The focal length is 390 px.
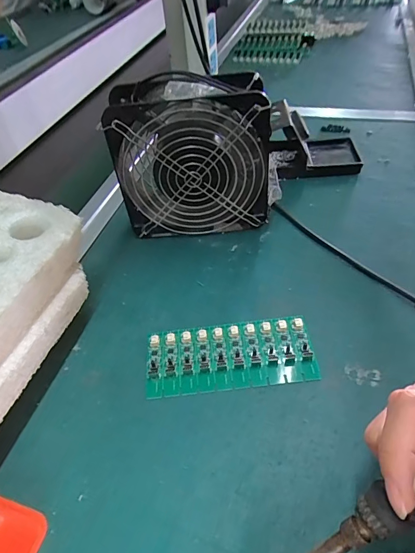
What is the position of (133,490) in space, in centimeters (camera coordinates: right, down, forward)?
(-5.0, 14.5, 26.1)

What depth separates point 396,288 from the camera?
35.5cm

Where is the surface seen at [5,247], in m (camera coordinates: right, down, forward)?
(-0.151, -0.022, 0.288)

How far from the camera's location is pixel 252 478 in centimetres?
26.2

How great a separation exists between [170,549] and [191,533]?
0.049ft

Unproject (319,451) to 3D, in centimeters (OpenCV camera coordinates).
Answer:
(7.8, 12.2, 26.8)

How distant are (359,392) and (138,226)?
0.276 meters

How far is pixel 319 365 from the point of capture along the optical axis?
1.028 ft

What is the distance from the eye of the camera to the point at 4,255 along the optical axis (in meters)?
0.283

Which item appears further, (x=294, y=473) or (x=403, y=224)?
(x=403, y=224)

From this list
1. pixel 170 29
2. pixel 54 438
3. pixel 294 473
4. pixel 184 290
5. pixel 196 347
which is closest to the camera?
pixel 294 473

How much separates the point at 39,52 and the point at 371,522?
1081 millimetres

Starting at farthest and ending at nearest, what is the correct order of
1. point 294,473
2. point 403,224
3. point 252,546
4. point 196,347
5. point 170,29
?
point 170,29, point 403,224, point 196,347, point 294,473, point 252,546

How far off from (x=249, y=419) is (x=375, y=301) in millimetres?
159

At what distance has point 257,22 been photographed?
2.923 feet

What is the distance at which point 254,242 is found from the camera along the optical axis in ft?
1.379

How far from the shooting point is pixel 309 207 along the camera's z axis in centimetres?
45.3

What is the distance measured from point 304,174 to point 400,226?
0.449 feet

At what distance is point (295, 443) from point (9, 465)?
208 mm

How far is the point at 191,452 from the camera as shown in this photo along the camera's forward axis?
0.907 ft

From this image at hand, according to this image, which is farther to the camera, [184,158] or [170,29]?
[170,29]

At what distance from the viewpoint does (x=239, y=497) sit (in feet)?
0.833

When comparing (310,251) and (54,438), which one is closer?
(54,438)
